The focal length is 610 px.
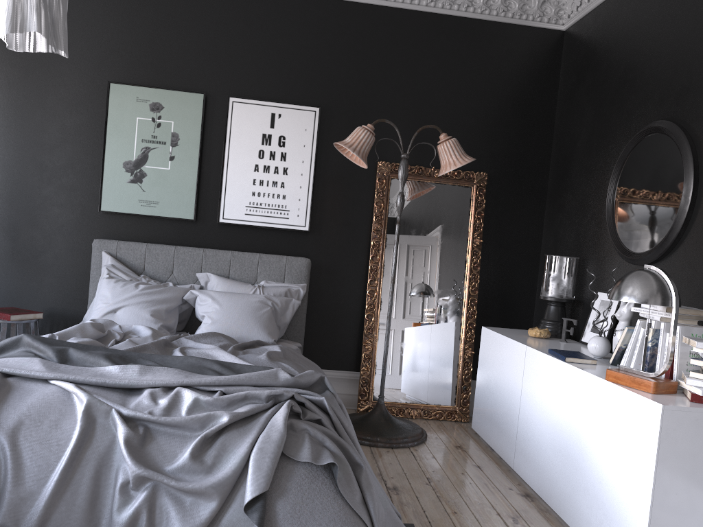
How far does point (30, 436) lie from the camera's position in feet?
8.22

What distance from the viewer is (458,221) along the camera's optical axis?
536 cm

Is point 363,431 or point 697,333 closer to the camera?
point 697,333

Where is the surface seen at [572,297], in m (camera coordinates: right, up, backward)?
(1.68, -0.17, -4.63)

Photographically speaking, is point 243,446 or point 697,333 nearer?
point 243,446

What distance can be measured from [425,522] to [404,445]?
1192mm

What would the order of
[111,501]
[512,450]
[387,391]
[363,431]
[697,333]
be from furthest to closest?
1. [387,391]
2. [363,431]
3. [512,450]
4. [697,333]
5. [111,501]

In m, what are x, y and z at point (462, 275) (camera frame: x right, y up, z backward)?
(0.97, 0.00, -5.35)

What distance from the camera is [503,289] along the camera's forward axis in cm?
551

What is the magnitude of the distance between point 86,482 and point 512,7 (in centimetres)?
495

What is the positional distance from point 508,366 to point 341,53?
297 centimetres

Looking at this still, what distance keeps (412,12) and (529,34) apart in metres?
1.07

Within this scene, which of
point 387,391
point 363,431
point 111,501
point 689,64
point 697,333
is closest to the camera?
point 111,501

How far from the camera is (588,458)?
312cm

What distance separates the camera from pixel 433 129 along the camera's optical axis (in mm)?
5355

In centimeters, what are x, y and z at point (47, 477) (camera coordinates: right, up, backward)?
(-121, -80, -242)

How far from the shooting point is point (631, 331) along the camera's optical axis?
339 centimetres

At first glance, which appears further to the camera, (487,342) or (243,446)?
(487,342)

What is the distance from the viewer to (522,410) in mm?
4010

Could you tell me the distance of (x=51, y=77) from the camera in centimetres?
500

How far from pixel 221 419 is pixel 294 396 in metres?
0.36

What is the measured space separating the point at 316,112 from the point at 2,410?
3.48 metres

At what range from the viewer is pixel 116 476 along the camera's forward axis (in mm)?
2492
